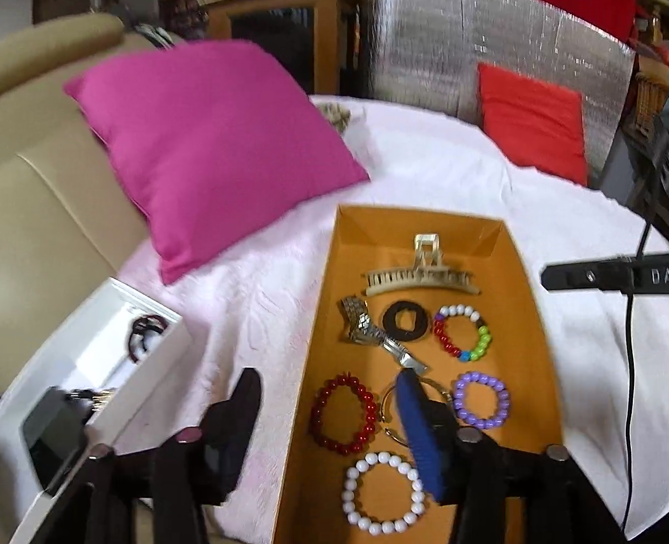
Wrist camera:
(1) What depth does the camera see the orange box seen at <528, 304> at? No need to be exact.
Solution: about 10 inches
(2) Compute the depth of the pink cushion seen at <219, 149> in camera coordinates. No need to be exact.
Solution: about 13 inches
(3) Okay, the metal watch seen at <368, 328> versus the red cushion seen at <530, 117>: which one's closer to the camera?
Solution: the metal watch
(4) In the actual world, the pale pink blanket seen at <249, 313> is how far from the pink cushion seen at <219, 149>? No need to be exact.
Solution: about 8 inches
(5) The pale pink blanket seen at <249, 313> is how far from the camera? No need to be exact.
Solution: about 12 inches
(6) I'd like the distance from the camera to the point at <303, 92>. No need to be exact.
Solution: about 19 inches
